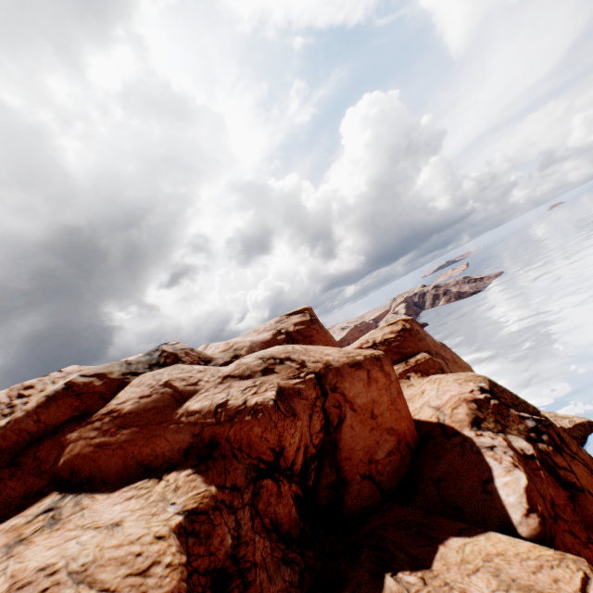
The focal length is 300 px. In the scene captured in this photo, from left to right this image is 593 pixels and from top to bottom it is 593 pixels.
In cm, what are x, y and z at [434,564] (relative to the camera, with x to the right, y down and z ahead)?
(571, 1112, 1230)

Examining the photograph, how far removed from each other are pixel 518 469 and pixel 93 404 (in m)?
26.1

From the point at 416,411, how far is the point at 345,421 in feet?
30.7

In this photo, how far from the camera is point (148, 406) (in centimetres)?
1842

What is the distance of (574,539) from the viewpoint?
15250mm

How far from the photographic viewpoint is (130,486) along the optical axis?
14.6 metres

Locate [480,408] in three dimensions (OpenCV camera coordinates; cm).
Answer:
(1371, 833, 2211)

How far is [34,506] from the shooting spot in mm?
14109

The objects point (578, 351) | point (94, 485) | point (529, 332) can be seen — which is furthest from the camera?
point (529, 332)

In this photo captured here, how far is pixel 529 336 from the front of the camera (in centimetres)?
6338

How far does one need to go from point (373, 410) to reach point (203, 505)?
13.0m

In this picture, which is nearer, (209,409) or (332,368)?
(209,409)

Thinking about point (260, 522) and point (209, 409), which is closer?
point (260, 522)

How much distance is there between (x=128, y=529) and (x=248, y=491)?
5595mm

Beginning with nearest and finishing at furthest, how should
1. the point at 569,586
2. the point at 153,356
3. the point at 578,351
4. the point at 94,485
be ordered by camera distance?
the point at 569,586, the point at 94,485, the point at 153,356, the point at 578,351

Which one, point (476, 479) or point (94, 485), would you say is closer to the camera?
point (94, 485)

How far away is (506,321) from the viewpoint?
7838 cm

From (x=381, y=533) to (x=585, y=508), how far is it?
12.3 m

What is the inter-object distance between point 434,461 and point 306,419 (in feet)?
33.9

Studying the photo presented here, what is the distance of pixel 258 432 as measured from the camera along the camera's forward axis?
16188 millimetres

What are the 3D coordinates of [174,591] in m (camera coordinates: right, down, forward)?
(-3.91, 9.47, 9.52)

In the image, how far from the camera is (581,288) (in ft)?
239

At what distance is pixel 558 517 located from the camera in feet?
51.8
